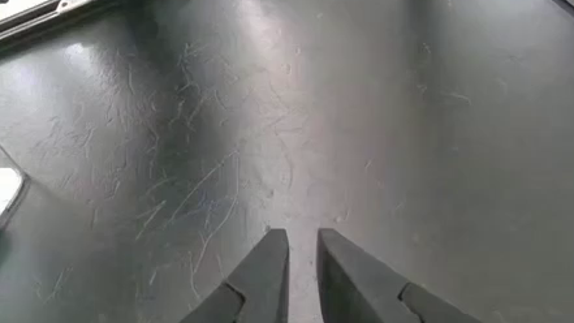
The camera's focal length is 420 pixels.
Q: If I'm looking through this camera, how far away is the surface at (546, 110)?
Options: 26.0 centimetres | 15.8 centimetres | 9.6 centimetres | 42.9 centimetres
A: 26.0 centimetres
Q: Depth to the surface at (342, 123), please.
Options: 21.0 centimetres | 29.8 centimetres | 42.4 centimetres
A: 29.8 centimetres
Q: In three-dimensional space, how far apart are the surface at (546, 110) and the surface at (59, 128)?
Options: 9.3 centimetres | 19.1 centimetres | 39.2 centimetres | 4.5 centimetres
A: 39.2 centimetres
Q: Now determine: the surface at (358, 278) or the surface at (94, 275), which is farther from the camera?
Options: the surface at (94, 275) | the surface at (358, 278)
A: the surface at (94, 275)
